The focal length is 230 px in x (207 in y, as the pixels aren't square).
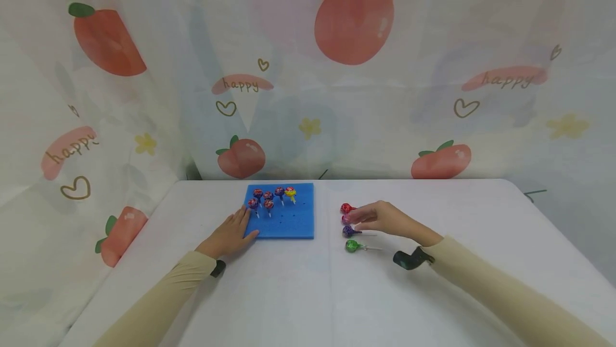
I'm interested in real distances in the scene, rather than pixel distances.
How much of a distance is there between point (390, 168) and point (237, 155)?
1.530ft

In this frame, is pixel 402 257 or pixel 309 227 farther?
pixel 309 227

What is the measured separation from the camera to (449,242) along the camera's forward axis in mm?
363

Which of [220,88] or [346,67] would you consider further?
[220,88]

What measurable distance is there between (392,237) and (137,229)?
632 millimetres

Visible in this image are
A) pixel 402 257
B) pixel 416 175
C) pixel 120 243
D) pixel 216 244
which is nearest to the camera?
pixel 402 257

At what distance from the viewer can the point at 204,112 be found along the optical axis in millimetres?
643

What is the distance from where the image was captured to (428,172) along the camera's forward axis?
68.4cm

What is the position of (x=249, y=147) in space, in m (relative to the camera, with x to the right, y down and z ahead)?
(-0.150, -0.091, 0.739)

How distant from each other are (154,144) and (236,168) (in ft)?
0.80

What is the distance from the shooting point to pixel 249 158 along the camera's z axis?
0.75m

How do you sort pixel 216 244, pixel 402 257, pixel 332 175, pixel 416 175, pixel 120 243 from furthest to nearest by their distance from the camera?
pixel 332 175, pixel 416 175, pixel 120 243, pixel 216 244, pixel 402 257

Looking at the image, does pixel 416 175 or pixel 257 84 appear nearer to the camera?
pixel 257 84

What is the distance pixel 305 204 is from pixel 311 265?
0.575 feet

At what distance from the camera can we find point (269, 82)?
575mm

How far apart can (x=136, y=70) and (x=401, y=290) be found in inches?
31.92

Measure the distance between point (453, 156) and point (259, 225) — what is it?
567 millimetres

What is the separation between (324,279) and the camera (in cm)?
46.7

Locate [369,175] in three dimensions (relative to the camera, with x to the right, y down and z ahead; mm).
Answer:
(226, 5, 721)

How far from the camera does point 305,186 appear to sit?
0.67 m

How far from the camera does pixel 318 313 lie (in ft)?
1.39

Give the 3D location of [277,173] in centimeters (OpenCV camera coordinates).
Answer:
(-6.7, -0.2, 79.5)

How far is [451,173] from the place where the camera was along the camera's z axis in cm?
69.2
